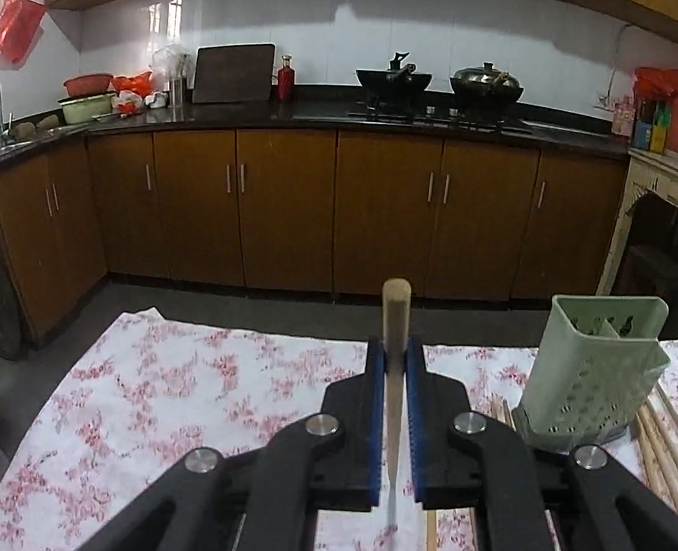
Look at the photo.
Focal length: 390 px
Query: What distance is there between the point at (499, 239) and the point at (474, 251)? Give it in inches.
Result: approx 4.3in
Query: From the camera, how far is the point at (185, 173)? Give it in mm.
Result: 1414mm.
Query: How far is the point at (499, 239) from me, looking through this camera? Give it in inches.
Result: It's roughly 56.4in from the lens.
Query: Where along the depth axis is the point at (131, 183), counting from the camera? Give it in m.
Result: Maybe 1.453m.
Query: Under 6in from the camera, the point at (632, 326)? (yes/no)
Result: no
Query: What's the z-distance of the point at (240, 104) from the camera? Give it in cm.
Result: 164.9cm, roughly.
